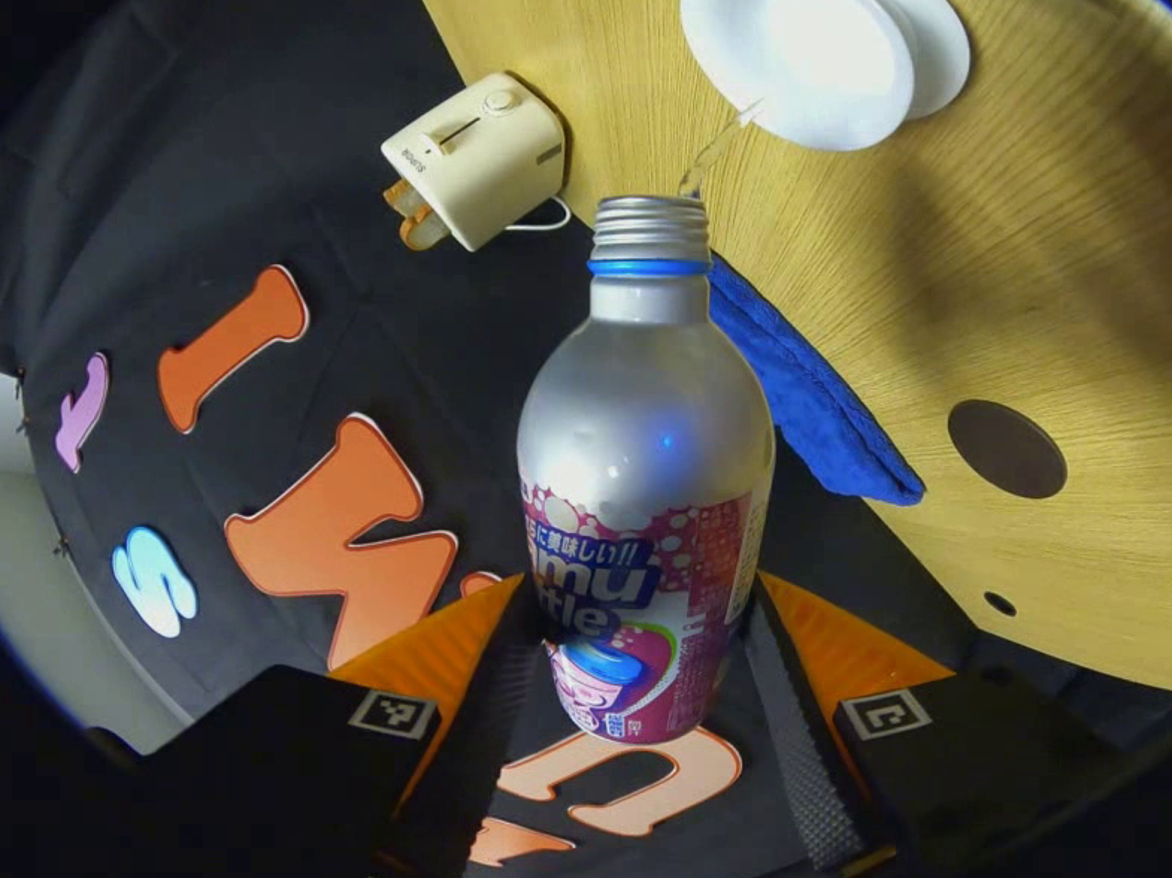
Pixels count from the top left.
Query: Numbering the items starting from the image's left edge, which gets number 1, the bottle at (642, 444) or the square black-and-white coded marker at (889, 713)?
Result: The bottle.
Query: Which would be the incorrect pick if the instruction was 'take the one on the left in this view', the bottle at (642, 444) or the square black-and-white coded marker at (889, 713)?
Result: The square black-and-white coded marker.
